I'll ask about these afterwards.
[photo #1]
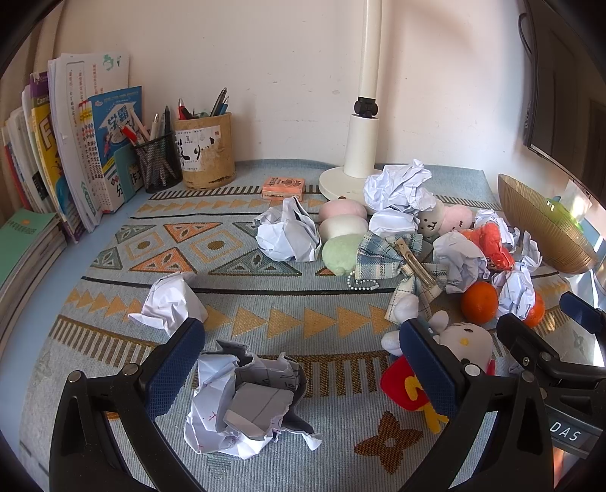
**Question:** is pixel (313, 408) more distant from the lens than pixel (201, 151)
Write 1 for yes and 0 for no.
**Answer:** 0

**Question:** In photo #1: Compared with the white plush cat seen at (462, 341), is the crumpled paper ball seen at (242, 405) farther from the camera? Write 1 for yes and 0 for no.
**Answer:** 0

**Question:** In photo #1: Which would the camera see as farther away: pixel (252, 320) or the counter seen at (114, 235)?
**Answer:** counter seen at (114, 235)

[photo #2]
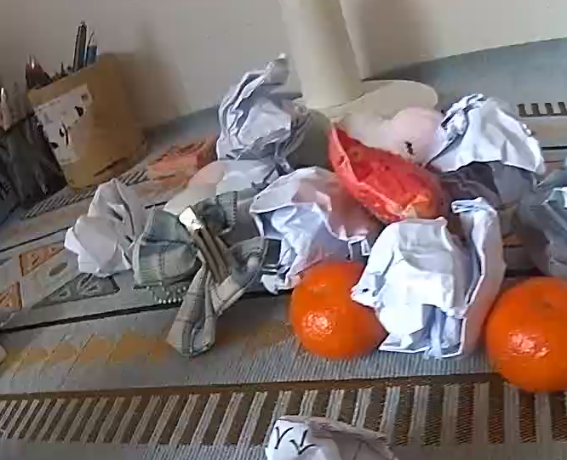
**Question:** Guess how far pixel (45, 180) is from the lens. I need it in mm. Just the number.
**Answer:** 572

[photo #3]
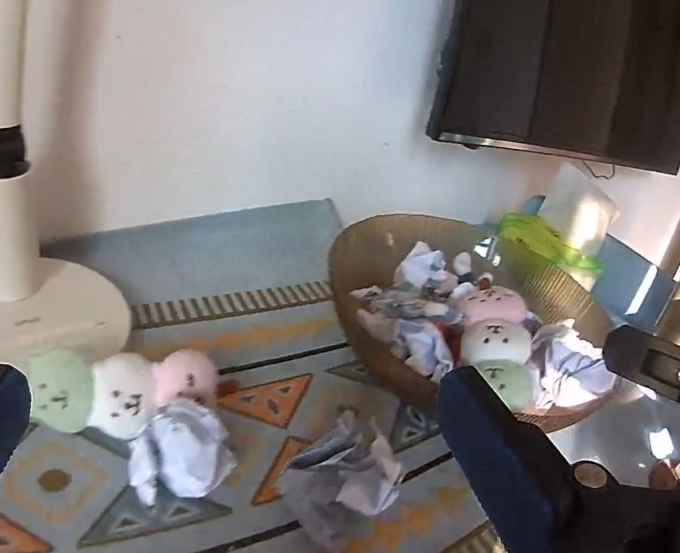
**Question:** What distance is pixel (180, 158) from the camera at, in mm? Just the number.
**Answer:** 415

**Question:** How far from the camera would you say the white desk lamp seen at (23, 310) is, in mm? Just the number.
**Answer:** 301

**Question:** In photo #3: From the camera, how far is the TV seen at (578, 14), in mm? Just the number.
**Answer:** 483

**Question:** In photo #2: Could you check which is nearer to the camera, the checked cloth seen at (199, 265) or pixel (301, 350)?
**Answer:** pixel (301, 350)

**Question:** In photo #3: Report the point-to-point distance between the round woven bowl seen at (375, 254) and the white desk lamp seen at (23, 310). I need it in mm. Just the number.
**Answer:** 298

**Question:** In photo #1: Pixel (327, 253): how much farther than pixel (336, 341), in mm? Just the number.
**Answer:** 45

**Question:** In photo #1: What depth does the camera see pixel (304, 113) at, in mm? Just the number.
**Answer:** 359

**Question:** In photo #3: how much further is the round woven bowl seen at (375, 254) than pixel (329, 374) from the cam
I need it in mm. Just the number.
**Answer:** 71

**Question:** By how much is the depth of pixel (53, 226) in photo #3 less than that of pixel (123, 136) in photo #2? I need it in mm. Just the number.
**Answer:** 142

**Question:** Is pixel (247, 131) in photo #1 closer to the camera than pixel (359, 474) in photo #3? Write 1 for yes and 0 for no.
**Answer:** 0

